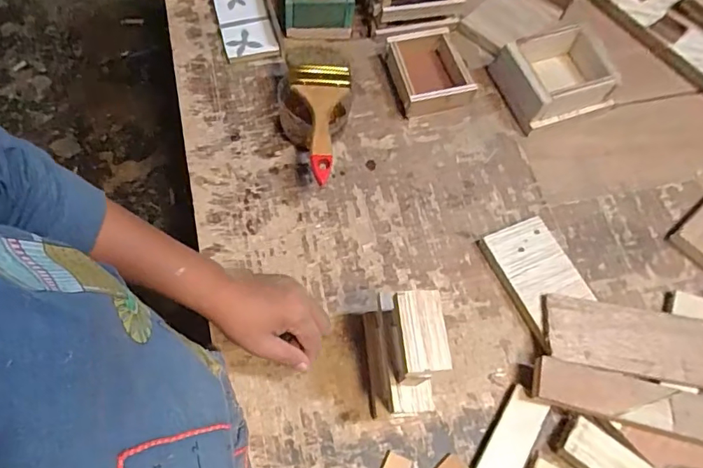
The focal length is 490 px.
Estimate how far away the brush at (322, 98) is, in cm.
56.7
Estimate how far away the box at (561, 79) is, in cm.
62.7
